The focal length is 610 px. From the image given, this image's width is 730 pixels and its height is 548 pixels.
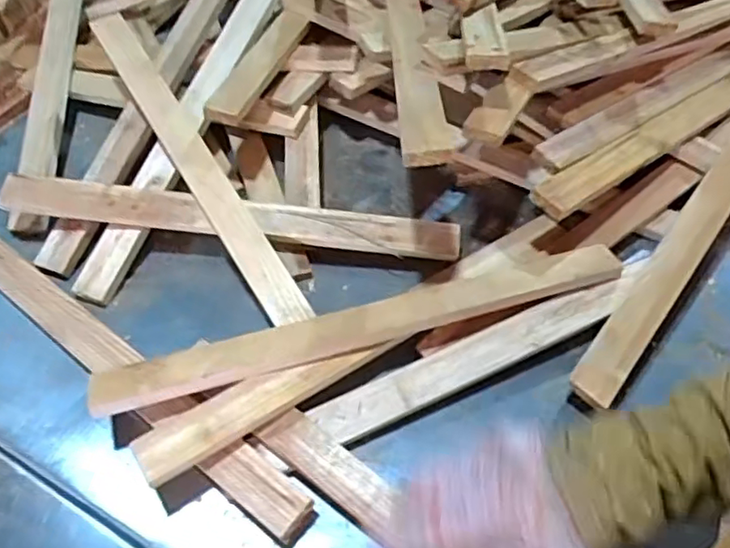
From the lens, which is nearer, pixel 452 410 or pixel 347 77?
pixel 452 410

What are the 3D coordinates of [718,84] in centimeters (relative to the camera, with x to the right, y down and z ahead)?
(44.9, -24.1, 78.2)

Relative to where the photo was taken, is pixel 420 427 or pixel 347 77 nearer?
pixel 420 427

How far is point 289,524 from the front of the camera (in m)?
0.482

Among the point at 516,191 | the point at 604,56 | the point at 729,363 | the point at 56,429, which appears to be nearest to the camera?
the point at 56,429

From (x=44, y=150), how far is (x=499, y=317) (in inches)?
23.16

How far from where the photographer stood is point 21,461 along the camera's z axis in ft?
1.766

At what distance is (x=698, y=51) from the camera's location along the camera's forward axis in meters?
0.805

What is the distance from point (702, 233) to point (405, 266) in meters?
0.309

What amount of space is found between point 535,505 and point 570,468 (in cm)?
3.0

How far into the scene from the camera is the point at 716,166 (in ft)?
2.235

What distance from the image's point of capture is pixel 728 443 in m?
0.350

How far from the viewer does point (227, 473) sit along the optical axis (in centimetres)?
50.4

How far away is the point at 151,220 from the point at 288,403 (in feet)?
0.876

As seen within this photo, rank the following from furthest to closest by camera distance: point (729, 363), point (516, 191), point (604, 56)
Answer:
1. point (516, 191)
2. point (604, 56)
3. point (729, 363)

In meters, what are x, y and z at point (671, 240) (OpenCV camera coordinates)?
(0.320, -0.035, 0.642)

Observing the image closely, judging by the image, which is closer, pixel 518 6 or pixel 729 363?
pixel 729 363

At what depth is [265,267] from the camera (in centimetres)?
61.0

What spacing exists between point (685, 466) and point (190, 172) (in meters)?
0.527

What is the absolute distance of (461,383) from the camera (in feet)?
1.863

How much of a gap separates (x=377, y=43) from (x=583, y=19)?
0.897 feet

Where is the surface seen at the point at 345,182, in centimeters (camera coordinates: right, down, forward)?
(-2.5, -11.4, 76.0)

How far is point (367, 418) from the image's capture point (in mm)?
550
